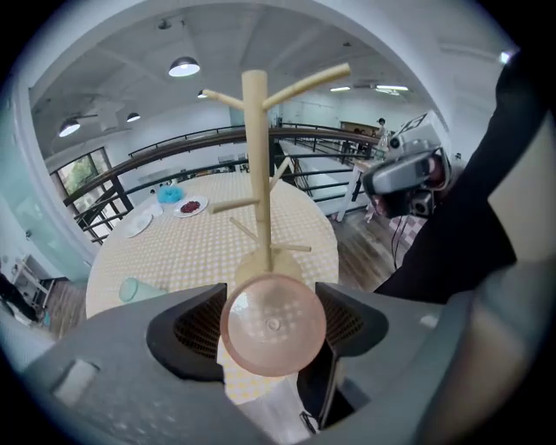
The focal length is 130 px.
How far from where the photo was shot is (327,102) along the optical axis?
4935mm

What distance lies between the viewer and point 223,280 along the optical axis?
0.970 ft

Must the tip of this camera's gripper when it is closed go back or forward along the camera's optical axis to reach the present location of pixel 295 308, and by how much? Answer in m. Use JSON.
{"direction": "back", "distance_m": 0.040}

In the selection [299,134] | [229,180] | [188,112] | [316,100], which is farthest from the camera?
[316,100]

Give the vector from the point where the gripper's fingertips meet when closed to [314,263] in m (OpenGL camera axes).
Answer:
(0.099, -0.062, -0.216)

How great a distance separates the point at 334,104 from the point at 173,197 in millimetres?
8114

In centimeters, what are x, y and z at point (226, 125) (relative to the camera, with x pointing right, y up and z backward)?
(-221.9, 439.3, -512.5)

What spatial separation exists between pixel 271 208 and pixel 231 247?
0.23m

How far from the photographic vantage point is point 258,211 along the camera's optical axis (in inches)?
6.61

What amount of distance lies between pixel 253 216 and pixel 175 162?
23.520 feet

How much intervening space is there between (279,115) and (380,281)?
7501mm

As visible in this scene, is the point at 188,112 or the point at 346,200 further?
the point at 188,112

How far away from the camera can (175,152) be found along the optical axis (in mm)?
755

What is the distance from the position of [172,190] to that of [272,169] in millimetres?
797

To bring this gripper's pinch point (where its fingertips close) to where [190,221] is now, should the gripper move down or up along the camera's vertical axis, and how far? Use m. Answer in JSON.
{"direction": "up", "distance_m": 0.049}

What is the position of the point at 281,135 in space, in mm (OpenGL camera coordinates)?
(54, 667, -924)

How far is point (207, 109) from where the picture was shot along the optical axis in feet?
14.19

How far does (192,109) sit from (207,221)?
6.76 meters

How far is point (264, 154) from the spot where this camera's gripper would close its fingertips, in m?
0.12

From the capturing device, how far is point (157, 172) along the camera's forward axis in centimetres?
500.1

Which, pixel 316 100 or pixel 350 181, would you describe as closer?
pixel 350 181

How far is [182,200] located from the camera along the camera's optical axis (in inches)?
22.39

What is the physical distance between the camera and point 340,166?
10.602 feet

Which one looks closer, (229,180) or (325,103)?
(229,180)

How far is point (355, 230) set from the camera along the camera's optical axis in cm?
147.4

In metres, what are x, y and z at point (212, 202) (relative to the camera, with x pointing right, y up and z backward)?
(-0.272, 0.076, -0.546)

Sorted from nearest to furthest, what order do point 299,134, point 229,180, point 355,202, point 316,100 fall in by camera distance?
1. point 229,180
2. point 299,134
3. point 355,202
4. point 316,100
